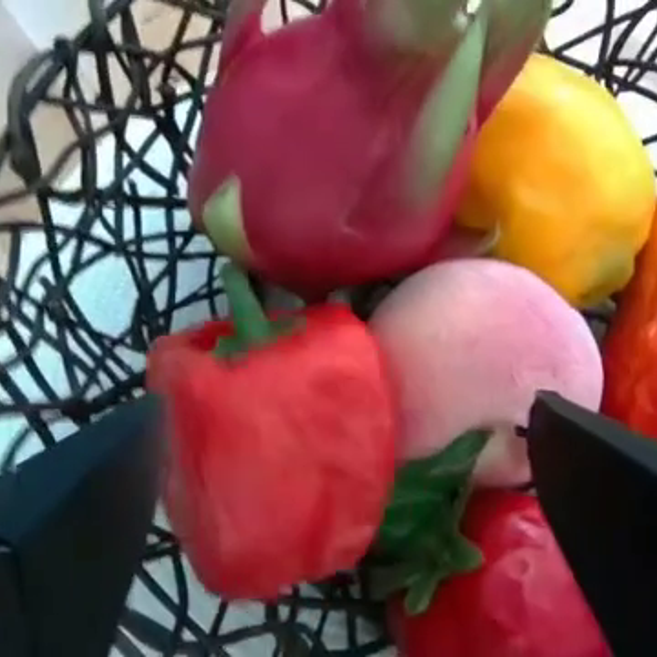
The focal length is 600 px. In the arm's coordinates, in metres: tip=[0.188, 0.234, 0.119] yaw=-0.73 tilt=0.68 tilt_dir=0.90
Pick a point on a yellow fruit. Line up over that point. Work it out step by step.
Yellow fruit: pixel (559, 174)
Spot straight below the gripper: (357, 446)
Gap right in the image ≈ 0.068 m
Gap up in the image ≈ 0.090 m
Image right, in the arm's axes = (cos(yaw), sin(yaw)) = (cos(-0.73), sin(-0.73)) = (0.745, -0.667)
Image up, in the arm's axes = (-sin(yaw), cos(yaw)) = (0.667, 0.745)
Move = gap right × image right + gap up × image up = 0.068 × (0.745, -0.667) + 0.090 × (0.667, 0.745) = (0.111, 0.022) m
New position = tip + move = (0.188, 0.234) + (0.111, 0.022) = (0.299, 0.256) m
Length of the move = √(0.111² + 0.022²) = 0.113 m
Lined up to begin with (within 0.02 m)? 0.113 ≥ 0.02, so no
